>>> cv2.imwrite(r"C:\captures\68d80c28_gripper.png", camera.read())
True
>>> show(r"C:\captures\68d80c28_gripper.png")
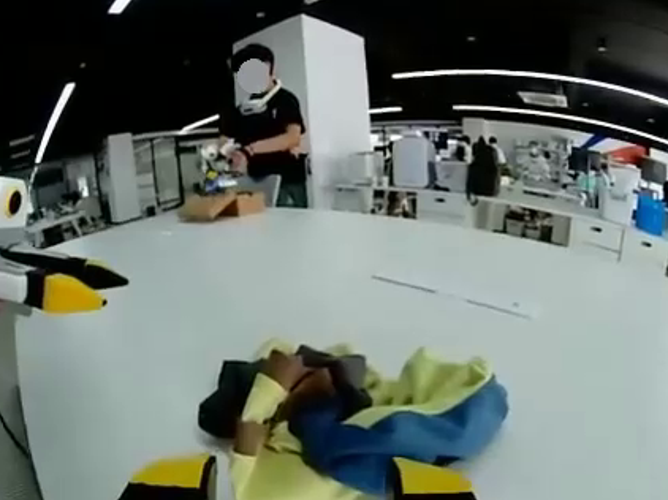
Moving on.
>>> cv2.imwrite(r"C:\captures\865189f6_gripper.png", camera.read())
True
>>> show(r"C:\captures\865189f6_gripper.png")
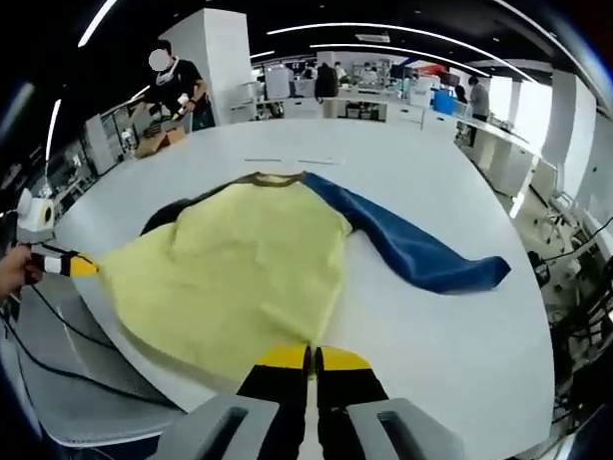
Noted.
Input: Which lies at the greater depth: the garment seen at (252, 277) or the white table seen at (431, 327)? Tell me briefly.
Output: That's the garment.
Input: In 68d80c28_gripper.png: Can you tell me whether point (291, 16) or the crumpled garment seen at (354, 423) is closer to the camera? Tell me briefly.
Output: The crumpled garment seen at (354, 423) is closer to the camera.
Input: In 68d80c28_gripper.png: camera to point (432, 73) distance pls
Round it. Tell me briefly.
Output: 16 feet or so.
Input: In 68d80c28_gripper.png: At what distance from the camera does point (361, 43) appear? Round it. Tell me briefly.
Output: It's about 11 feet away.
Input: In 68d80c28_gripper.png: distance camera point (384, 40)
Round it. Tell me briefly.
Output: I'd say 12 feet.
